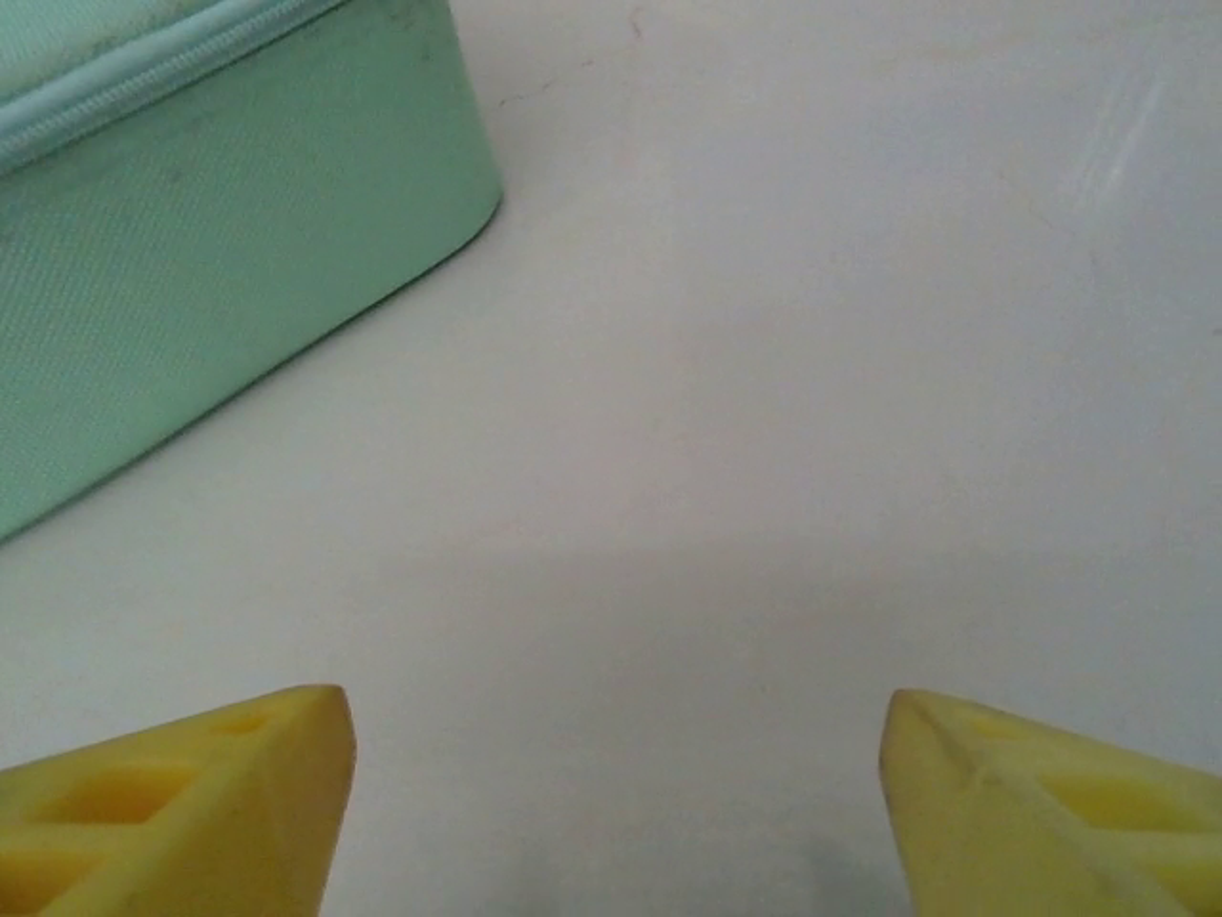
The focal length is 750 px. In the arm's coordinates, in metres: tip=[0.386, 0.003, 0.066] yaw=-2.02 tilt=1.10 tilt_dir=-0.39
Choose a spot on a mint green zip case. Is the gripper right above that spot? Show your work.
Mint green zip case: at (210, 230)
Where the gripper would land: (648, 811)
Error right in the image ≈ -0.095 m
Error up in the image ≈ 0.115 m
Image right, in the arm's axes = (cos(yaw), sin(yaw)) = (cos(-2.02), sin(-2.02)) = (-0.434, -0.901)
Image up, in the arm's axes = (-sin(yaw), cos(yaw)) = (0.901, -0.434)
Move = error right · image right + error up · image up = -0.095 · (-0.434, -0.901) + 0.115 · (0.901, -0.434) = (0.145, 0.036) m
Target = tip + move = (0.386, 0.003) + (0.145, 0.036) = (0.531, 0.039) m
Distance to move = √(0.145² + 0.036²) = 0.149 m
Lined up (within 0.02 m)? 0.149 ≥ 0.02, so no
